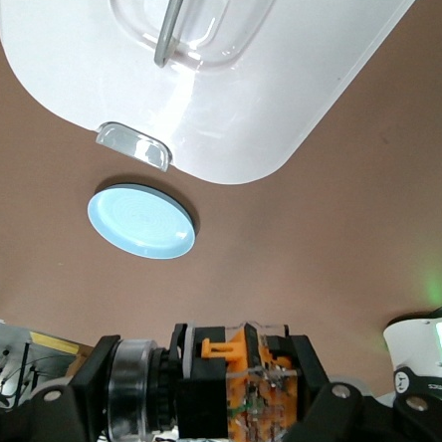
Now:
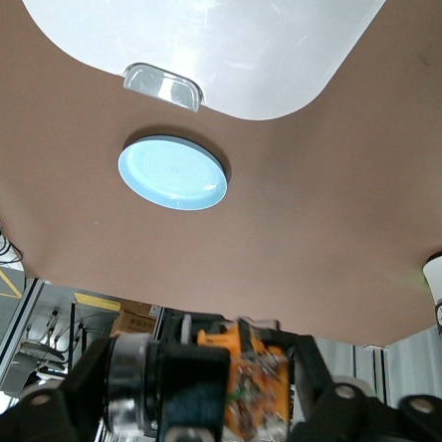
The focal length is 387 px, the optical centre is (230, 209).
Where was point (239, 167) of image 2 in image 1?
[207, 222]
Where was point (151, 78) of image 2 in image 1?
[124, 136]
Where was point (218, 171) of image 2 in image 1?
[187, 223]
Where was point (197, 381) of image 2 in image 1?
moved
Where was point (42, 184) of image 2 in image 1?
[7, 221]
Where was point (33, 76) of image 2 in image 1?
[11, 116]
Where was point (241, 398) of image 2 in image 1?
moved
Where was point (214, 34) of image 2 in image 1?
[186, 104]
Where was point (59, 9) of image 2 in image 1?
[40, 67]
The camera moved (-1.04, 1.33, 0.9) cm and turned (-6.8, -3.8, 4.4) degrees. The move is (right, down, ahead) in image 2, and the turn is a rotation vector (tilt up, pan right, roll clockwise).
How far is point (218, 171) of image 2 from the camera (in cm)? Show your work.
Same point in image 1: (187, 223)
Lens distortion: small
Corrected for the turn = (187, 223) rotated by (6.8, 3.8, -4.4) degrees = (212, 179)
Parallax in y = 179 − 171 = 8 px, too small to triangulate
Depth by eye ≈ 61.7 cm
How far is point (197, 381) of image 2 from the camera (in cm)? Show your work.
Same point in image 1: it moved, so can't triangulate
Depth by eye ≈ 12.3 cm
